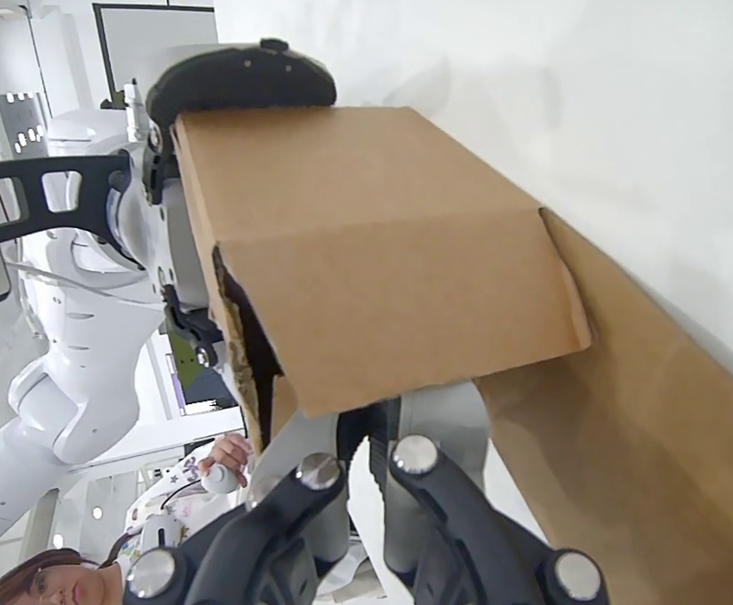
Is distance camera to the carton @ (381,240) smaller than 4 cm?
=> nope
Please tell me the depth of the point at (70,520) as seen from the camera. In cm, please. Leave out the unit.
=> 486.3
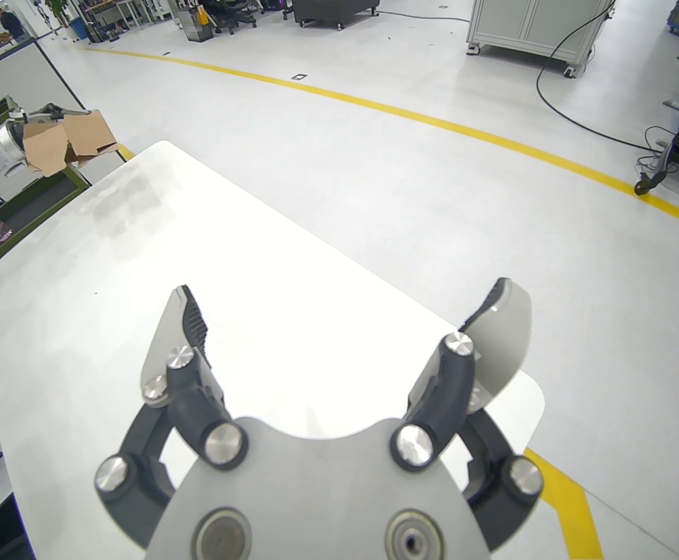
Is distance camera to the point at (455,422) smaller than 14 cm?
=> yep
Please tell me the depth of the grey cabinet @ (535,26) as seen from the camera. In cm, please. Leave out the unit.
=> 187.9
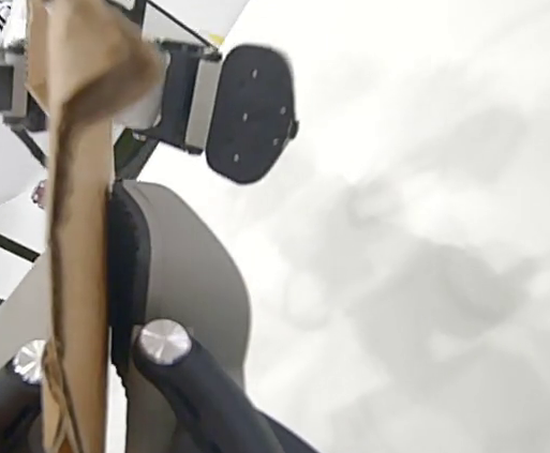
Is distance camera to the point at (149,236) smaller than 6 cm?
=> nope
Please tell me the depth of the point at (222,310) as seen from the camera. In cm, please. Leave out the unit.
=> 9.8
